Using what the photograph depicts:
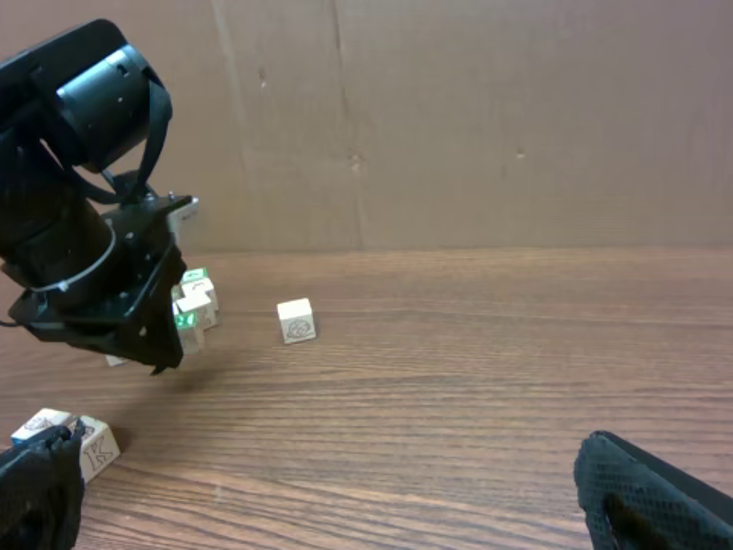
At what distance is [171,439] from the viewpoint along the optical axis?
36.5 cm

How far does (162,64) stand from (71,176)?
0.401 meters

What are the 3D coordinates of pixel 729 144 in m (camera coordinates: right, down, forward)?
(0.366, -0.132, 0.516)

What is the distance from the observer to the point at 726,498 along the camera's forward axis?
71 mm

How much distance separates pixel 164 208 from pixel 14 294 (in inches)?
18.18

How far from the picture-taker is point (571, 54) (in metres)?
0.509

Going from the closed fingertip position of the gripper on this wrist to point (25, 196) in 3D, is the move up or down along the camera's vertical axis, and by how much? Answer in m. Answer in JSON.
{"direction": "up", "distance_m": 0.075}

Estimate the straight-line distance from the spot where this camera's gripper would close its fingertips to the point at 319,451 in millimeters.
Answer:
264

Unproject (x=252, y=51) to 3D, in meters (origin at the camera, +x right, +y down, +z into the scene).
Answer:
(-0.134, -0.263, 0.573)

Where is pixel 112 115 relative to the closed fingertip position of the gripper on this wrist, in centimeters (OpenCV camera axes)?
(-13.5, -12.3, 17.0)

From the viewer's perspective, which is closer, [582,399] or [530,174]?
[582,399]

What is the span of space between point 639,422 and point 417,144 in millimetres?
370

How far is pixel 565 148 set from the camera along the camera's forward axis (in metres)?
0.550

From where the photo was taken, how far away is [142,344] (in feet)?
1.083

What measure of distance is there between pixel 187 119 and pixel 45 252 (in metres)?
0.420

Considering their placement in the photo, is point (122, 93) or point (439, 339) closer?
point (122, 93)

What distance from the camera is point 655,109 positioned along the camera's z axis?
0.516 metres

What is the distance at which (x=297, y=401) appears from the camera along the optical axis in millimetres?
392

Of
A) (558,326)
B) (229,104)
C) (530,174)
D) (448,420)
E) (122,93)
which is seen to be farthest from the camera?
(229,104)

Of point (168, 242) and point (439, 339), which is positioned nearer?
point (168, 242)

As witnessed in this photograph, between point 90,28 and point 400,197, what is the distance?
0.406m

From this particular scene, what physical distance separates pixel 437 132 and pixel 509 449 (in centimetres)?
36.9

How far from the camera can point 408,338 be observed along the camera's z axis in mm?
458

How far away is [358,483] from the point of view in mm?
314

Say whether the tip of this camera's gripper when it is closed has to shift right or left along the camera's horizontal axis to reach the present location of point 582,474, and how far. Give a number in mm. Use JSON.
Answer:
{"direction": "right", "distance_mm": 47}

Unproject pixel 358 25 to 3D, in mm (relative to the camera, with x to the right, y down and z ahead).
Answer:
(-10, -272, 537)

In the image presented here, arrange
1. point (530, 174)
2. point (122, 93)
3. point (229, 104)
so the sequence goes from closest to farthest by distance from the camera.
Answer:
point (122, 93) → point (530, 174) → point (229, 104)
